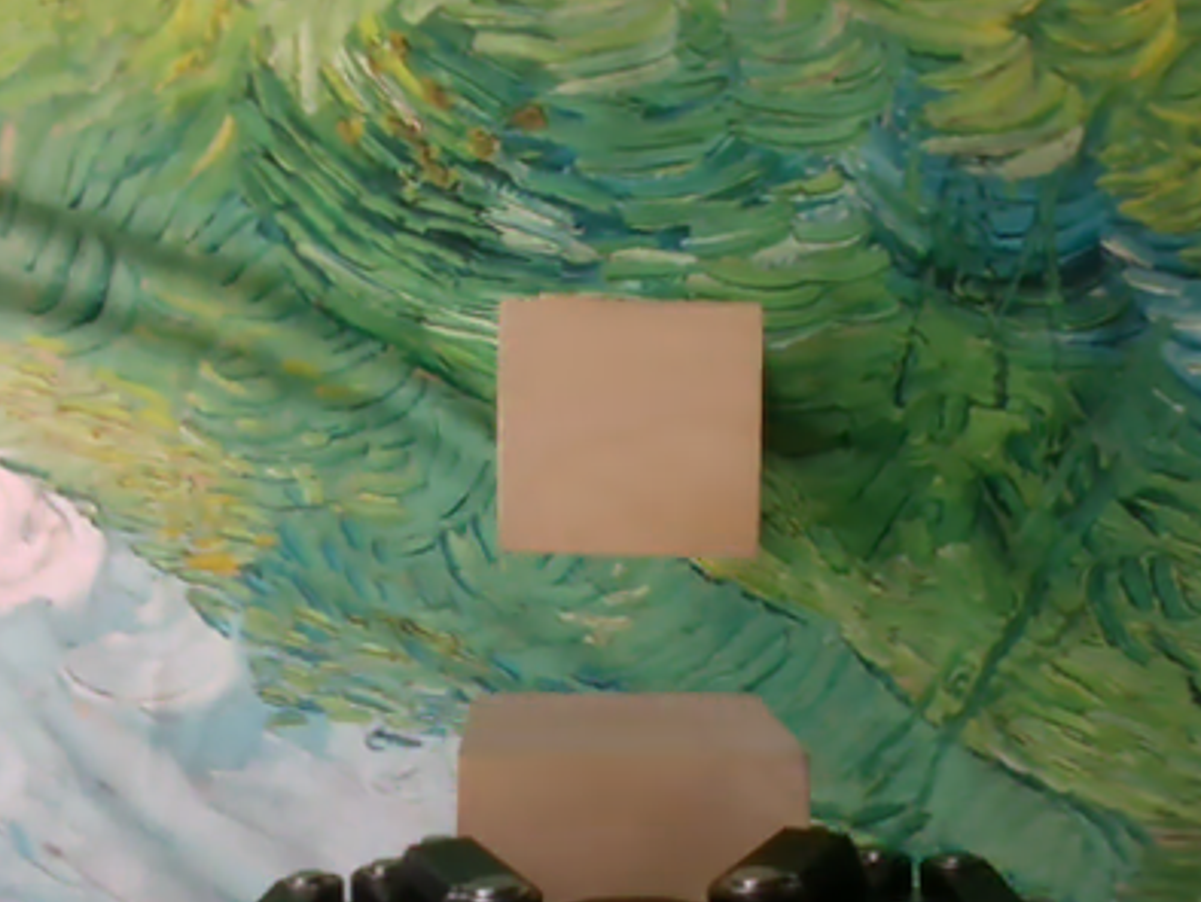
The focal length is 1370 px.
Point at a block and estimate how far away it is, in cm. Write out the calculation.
Position in the image: (629, 376)
Edges: (498, 426), (760, 426)
Span in the image = 760 - 498 = 262 px
True span: about 6.0 cm
Depth = focal length * true span / span in the image = 1370 * 6.0 / 262 = 31.4 cm
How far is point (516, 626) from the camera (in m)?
0.55
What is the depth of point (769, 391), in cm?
54.2
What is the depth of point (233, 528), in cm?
55.1
